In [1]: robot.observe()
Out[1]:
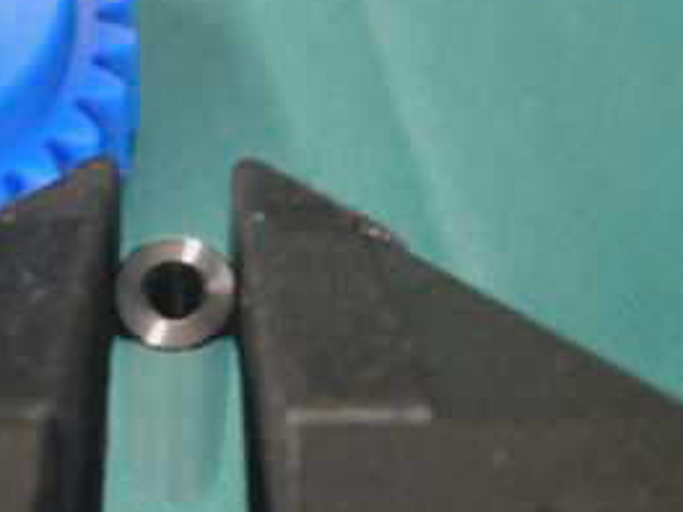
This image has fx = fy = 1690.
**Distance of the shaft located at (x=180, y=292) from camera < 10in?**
yes

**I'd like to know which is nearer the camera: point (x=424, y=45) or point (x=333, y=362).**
point (x=333, y=362)

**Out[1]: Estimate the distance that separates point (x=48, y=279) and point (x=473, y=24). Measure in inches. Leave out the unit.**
8.1

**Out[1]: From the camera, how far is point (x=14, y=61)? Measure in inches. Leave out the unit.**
10.0

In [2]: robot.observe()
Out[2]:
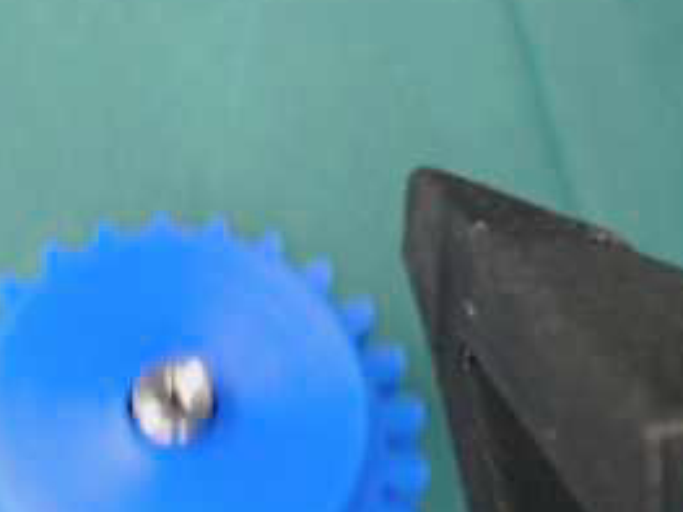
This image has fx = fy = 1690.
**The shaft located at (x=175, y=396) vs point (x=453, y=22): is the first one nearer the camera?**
yes

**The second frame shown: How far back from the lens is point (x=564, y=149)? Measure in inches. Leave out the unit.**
13.0

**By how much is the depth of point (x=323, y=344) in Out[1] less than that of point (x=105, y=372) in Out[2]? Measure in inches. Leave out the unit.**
5.7

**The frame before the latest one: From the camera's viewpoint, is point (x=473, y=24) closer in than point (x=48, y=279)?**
no

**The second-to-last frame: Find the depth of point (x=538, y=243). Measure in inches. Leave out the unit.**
11.6

